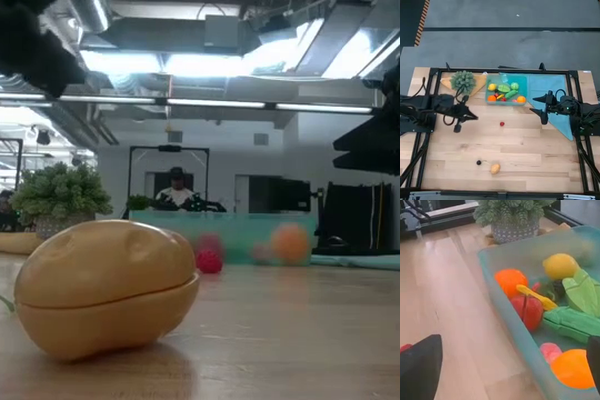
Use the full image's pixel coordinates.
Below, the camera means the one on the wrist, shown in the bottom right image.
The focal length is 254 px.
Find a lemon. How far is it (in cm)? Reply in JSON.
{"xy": [560, 266], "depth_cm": 36.9}
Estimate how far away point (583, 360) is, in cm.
21.6
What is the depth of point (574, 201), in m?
3.684
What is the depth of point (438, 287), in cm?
43.0
